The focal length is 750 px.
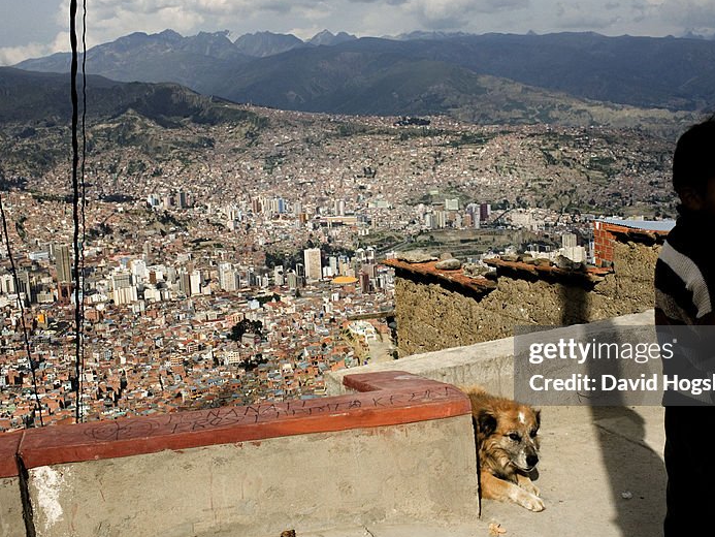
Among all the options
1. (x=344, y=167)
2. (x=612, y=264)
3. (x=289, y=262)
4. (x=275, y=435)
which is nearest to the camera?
(x=275, y=435)

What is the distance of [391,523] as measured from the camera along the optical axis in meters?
3.22

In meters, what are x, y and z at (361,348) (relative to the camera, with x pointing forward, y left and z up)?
(12.61, -0.08, -1.33)

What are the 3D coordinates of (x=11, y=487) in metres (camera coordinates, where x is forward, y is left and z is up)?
(2.78, 1.22, -0.77)

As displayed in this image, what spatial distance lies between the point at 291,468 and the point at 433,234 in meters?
48.4

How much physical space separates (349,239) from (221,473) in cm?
5035

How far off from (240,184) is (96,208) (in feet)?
71.2

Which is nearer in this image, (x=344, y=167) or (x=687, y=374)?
(x=687, y=374)

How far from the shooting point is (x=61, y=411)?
17.3m

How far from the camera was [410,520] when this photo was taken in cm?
324

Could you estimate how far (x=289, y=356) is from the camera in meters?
20.6

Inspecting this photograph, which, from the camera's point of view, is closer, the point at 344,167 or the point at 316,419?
the point at 316,419

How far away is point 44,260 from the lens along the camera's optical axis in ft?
137

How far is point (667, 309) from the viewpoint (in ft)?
6.57

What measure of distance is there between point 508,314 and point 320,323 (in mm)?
17872

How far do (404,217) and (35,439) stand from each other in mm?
56511

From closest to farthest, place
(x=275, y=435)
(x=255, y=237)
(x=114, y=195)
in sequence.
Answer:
(x=275, y=435), (x=255, y=237), (x=114, y=195)

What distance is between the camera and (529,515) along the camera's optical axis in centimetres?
346

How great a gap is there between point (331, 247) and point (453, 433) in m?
47.6

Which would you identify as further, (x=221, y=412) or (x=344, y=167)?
(x=344, y=167)

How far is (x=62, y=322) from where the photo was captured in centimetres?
2953

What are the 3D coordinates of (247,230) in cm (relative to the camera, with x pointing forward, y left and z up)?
(5689, 820, 283)

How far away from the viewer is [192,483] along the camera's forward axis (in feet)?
9.86
